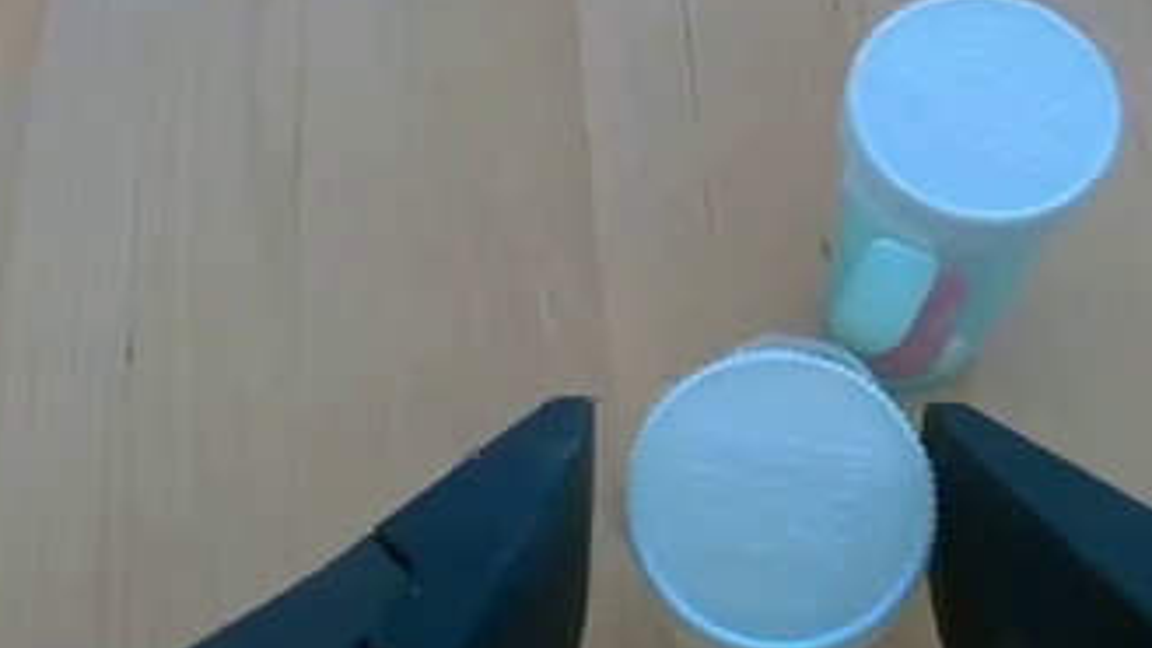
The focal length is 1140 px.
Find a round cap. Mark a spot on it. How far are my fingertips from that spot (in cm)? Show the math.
Where the fingertips would meet: at (762, 458), depth: about 11.0 cm
Round cap: at (775, 488), depth: about 9.7 cm
Forward = object depth - fingertip depth = 9.7 - 11.0 = -1.3 cm
Right of the fingertips: about 0.0 cm
Down from the fingertips: about 0.1 cm
Total distance = sqrt(forward^2 + right^2 + down^2) = sqrt((-1.3)^2 + 0.0^2 + 0.1^2) = 1.3 cm
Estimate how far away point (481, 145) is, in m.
0.18
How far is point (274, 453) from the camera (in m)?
0.16
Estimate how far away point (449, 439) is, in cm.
16.3
